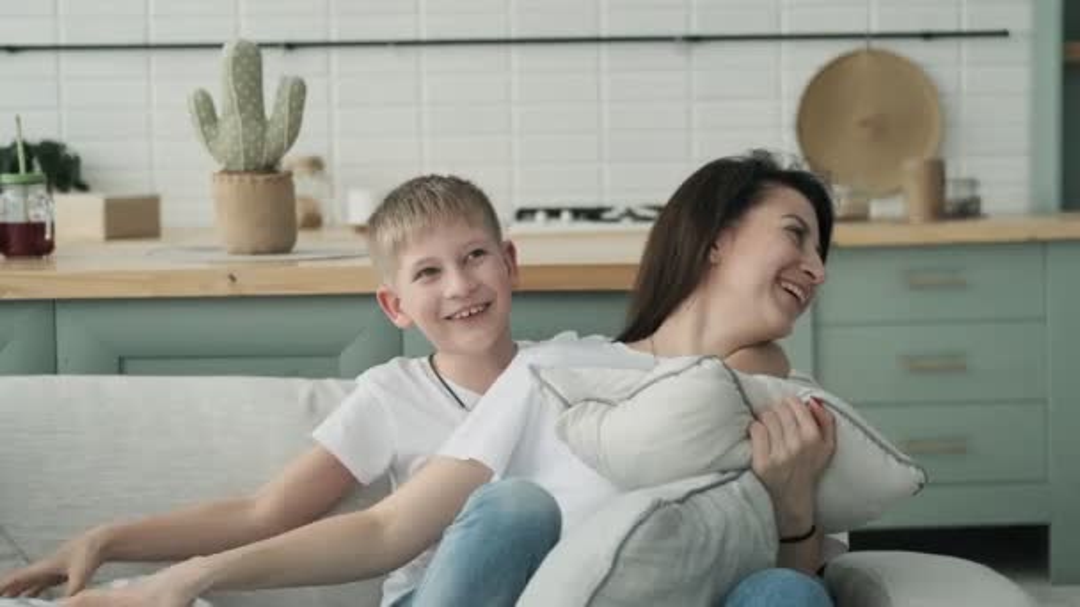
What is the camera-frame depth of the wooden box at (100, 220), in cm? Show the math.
Opposite edges: (55, 217), (160, 215)
Real span across the view ≈ 23.9 cm
Span in the image = √((160 - 55)² + (217 - 215)²) = 105 px
Focal length ≈ 1790 px
Depth = focal length · real span / span in the image = 1790 · 23.9 / 105 = 407.4 cm
